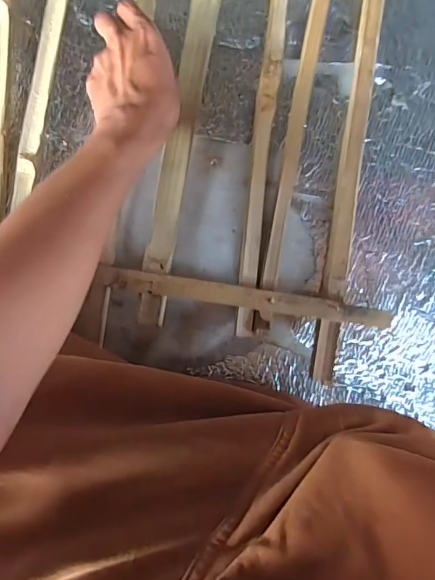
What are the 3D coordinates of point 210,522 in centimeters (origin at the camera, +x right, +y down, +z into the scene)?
(-0.8, 16.4, 32.3)

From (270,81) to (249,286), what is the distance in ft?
0.66

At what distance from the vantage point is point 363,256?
471 mm

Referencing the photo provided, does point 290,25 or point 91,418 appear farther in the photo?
point 290,25

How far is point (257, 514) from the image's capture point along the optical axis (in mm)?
337

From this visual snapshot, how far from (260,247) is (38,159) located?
23.6cm

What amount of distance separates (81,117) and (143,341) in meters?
0.24

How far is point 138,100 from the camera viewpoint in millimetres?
346

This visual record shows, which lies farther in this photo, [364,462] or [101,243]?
[364,462]

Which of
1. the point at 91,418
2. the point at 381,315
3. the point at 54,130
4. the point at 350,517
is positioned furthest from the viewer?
the point at 381,315

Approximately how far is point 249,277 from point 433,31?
31.7 centimetres

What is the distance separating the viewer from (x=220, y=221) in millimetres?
447

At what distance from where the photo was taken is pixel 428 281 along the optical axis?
47.9 centimetres

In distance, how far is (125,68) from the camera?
0.35m

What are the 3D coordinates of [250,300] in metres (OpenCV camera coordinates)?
(0.029, 0.009, 0.438)

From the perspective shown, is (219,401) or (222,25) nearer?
(219,401)

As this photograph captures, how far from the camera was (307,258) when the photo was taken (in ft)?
1.52

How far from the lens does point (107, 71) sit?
359 mm

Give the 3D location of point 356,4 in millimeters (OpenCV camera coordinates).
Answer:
(140, -298, 466)

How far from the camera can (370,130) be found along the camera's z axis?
471 mm

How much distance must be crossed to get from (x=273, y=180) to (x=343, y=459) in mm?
259

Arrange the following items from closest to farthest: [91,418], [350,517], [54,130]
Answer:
1. [91,418]
2. [350,517]
3. [54,130]

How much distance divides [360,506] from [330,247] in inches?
9.20
